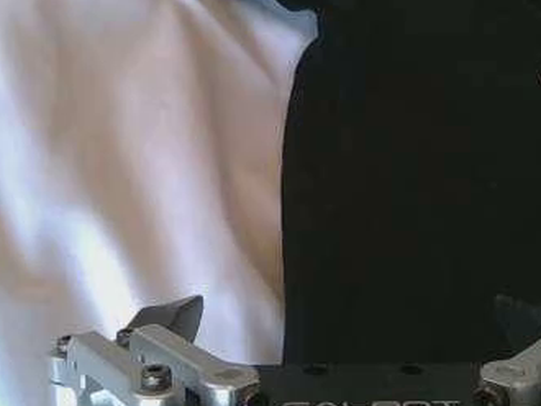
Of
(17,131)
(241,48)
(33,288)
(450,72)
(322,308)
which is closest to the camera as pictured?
(33,288)

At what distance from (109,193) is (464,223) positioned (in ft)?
0.576

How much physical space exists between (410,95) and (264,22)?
89 mm

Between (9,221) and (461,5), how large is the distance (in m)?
0.334

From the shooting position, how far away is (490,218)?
1.077ft

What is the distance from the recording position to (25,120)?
0.758 ft

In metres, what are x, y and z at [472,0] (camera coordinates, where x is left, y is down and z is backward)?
(-0.142, -0.142, -0.437)

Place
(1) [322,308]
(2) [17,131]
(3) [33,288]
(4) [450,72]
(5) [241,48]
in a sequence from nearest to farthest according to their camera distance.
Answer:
(3) [33,288], (2) [17,131], (1) [322,308], (5) [241,48], (4) [450,72]

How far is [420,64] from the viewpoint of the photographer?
0.367 metres

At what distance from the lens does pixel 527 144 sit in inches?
14.79

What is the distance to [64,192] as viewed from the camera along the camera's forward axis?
0.740ft

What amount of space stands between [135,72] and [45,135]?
0.054 metres

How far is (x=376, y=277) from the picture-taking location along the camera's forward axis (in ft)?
0.909

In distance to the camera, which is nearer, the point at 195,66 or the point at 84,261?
the point at 84,261

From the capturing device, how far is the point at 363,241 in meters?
0.284

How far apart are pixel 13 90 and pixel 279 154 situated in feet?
0.391

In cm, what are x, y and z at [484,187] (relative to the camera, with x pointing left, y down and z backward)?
(-11.4, -0.8, -33.8)

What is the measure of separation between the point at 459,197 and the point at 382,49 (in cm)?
9.5

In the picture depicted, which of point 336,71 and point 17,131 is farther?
point 336,71

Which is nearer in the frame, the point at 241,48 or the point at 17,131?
the point at 17,131

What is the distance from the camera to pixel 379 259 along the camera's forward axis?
0.928ft

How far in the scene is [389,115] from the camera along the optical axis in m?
0.333

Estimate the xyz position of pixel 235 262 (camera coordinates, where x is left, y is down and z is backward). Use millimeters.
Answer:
(13, 22, -248)
